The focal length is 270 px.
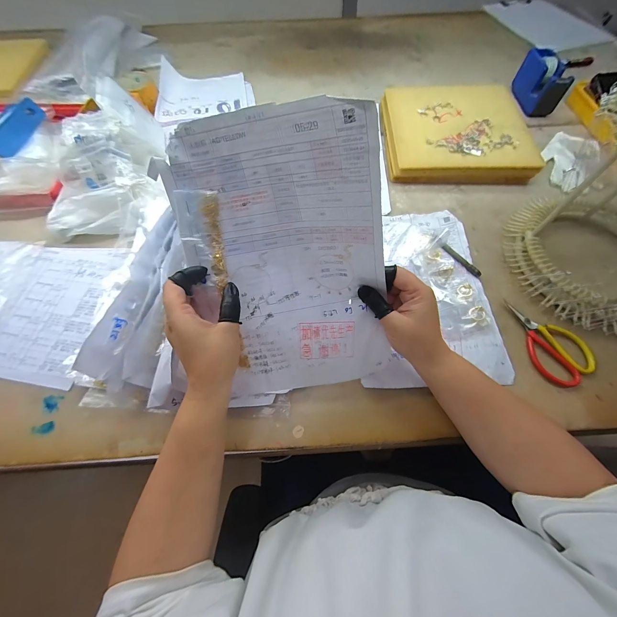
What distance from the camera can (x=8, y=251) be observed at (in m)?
0.449

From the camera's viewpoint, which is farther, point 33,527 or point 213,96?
point 33,527

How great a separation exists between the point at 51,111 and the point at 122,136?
0.290m

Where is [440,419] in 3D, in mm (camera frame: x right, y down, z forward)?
(158, 133, 328)

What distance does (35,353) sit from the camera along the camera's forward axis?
0.380m

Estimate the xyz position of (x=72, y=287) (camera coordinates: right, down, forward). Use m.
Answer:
(-0.370, -0.033, 0.429)

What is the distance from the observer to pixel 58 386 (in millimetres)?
357

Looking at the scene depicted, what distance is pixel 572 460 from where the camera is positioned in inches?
10.49

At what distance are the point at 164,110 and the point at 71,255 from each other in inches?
15.86

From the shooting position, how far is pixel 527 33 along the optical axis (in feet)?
2.839

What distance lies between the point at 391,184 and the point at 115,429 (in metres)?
0.584

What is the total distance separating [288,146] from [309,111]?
35mm

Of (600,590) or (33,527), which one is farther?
(33,527)

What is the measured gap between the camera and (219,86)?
675 millimetres

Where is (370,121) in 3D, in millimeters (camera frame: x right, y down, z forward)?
(45, -135, 198)

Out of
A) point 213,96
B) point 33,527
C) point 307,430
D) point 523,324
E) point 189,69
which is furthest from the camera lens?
point 33,527

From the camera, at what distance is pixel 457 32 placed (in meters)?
0.814

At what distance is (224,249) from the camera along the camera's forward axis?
0.284 meters

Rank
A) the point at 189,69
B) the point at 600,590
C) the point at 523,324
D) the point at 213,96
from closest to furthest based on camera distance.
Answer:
the point at 600,590 < the point at 523,324 < the point at 213,96 < the point at 189,69

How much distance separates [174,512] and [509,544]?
0.273 metres

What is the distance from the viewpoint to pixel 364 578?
204 millimetres

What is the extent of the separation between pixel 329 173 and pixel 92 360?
1.095 feet

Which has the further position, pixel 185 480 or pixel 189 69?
pixel 189 69
